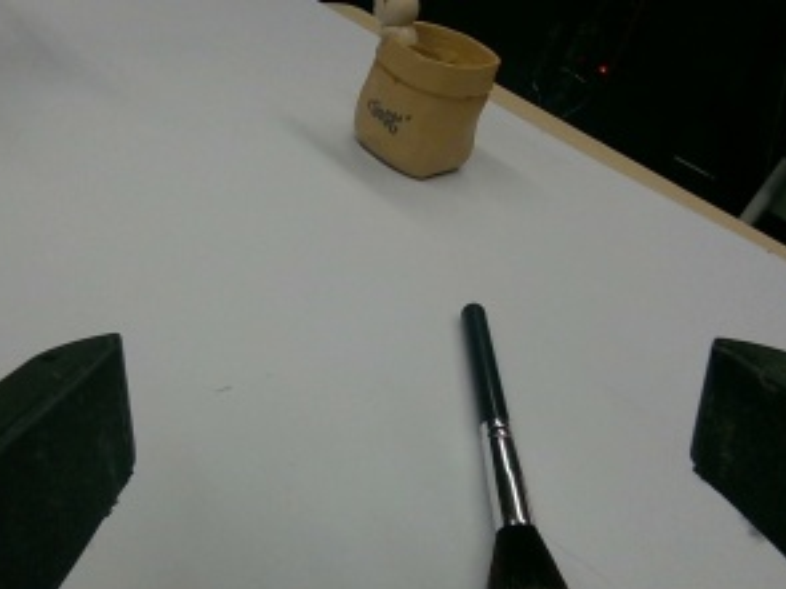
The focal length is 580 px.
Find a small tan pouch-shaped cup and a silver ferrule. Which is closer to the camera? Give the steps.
Small tan pouch-shaped cup: pixel (430, 78), depth ~ 34.3 cm
Silver ferrule: pixel (502, 459), depth ~ 21.6 cm
Compare the depths: 21.6 < 34.3
Closer: silver ferrule
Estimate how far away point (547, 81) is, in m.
1.841
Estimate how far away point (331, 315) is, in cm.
27.1
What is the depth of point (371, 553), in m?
0.189
